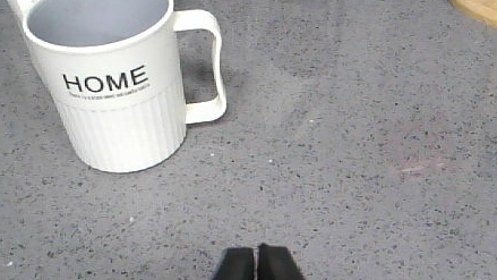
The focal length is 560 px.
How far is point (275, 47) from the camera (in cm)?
45.6
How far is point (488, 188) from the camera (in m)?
0.339
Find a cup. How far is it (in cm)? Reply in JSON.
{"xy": [102, 35], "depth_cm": 36.4}
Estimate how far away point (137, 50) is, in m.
0.297
